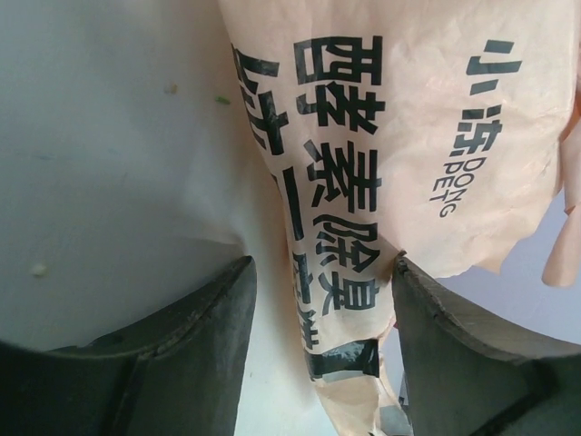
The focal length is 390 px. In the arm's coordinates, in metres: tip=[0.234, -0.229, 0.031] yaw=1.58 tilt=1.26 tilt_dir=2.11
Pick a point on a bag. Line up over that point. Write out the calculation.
Bag: at (417, 100)
Spot straight below the gripper: (322, 266)
Error right in the image ≈ -0.010 m (as if seen from straight overhead; perspective puts the point's pixel right of the landing spot)
Error up in the image ≈ 0.063 m
Image right, in the arm's axes = (cos(yaw), sin(yaw)) = (cos(1.58), sin(1.58)) = (-0.009, 1.000)
Image up, in the arm's axes = (-sin(yaw), cos(yaw)) = (-1.000, -0.009)
Move = error right × image right + error up × image up = -0.010 × (-0.009, 1.000) + 0.063 × (-1.000, -0.009) = (-0.063, -0.011) m
New position = tip + move = (0.234, -0.229) + (-0.063, -0.011) = (0.171, -0.240) m
Distance to move = √((-0.063)² + (-0.011)²) = 0.064 m
Lined up before the move (within 0.02 m)? 0.064 ≥ 0.02, so no
